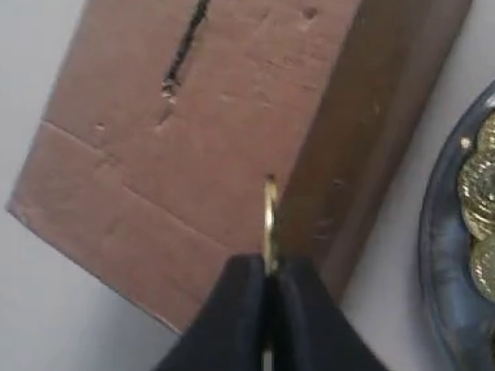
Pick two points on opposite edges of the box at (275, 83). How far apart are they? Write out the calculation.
Real size ≈ 16.3 cm
Endpoints: (85, 5), (408, 138)
Size in pixels = √((408 - 85)² + (138 - 5)²) = 349 px
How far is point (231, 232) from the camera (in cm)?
23.6
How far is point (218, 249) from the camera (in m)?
0.238
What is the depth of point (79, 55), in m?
0.295
